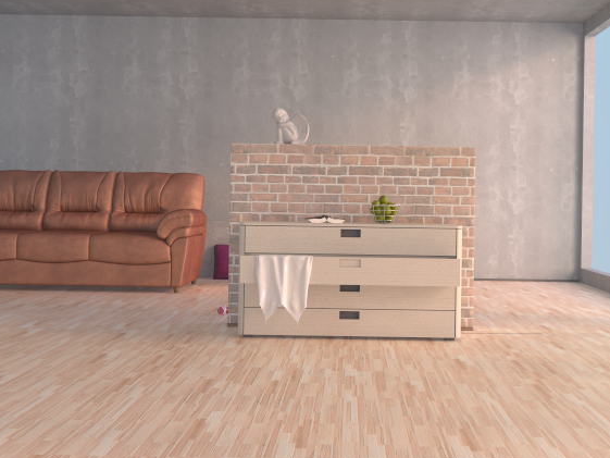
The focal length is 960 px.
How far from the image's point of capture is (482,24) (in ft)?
29.8

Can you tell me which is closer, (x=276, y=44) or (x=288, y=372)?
(x=288, y=372)

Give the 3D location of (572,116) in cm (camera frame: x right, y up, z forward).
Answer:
(255, 107, 907)

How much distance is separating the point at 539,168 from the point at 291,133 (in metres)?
4.19

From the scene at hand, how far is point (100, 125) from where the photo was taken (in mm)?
9285

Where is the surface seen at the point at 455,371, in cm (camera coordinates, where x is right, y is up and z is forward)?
(65, -62, 418)

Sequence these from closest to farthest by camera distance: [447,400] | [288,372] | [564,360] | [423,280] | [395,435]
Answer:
1. [395,435]
2. [447,400]
3. [288,372]
4. [564,360]
5. [423,280]

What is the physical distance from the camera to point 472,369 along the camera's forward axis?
4.24m

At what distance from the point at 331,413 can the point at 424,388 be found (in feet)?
1.94

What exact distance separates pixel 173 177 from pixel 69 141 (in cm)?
155

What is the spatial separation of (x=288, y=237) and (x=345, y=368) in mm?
1070

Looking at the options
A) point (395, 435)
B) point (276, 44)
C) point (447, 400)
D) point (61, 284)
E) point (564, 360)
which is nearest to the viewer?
point (395, 435)

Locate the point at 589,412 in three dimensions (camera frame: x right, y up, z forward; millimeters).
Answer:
(1003, -647, 3371)

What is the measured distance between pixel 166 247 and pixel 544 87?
398 centimetres

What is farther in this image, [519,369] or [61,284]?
[61,284]

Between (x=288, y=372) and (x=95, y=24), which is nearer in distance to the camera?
(x=288, y=372)

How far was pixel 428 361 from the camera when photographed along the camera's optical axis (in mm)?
4434

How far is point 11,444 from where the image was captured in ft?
9.50

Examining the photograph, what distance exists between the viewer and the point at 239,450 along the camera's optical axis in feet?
9.30

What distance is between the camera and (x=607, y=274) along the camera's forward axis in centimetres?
821

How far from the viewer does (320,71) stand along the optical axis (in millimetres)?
9173

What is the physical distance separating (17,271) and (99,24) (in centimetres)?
284

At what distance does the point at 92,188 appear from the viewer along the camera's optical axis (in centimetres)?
828
